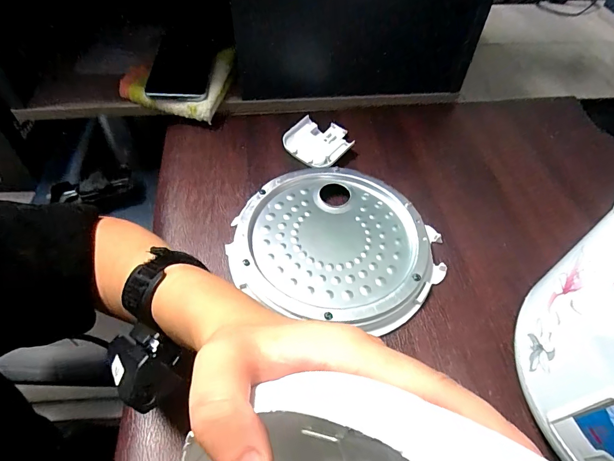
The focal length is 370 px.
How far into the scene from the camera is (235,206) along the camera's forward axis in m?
0.414

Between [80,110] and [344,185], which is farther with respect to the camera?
[80,110]

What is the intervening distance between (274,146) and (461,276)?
26.6 centimetres

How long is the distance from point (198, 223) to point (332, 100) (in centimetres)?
26.3

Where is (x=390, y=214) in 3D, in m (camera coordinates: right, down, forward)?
(0.089, -0.017, 0.396)

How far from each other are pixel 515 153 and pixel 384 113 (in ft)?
0.612

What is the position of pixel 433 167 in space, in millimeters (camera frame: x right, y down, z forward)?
(161, -81, 476)

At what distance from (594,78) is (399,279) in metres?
0.646

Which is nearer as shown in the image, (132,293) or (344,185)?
(132,293)

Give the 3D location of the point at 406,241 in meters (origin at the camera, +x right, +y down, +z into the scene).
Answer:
(0.099, 0.010, 0.374)

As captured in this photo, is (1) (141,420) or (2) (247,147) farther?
(2) (247,147)

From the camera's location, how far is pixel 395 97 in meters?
0.541

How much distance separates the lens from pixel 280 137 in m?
0.481

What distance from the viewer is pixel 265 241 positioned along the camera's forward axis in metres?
0.366

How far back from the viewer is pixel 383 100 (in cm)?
53.8

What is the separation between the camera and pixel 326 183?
1.377ft

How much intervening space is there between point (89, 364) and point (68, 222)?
0.218 meters

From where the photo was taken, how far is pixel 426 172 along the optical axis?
1.535ft

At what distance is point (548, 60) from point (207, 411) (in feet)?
2.742

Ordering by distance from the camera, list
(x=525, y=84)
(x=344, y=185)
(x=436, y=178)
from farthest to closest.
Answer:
(x=525, y=84) → (x=436, y=178) → (x=344, y=185)

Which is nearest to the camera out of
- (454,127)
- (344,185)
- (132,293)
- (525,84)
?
(132,293)

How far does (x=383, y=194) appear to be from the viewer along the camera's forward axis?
16.04 inches

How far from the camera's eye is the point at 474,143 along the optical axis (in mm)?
510
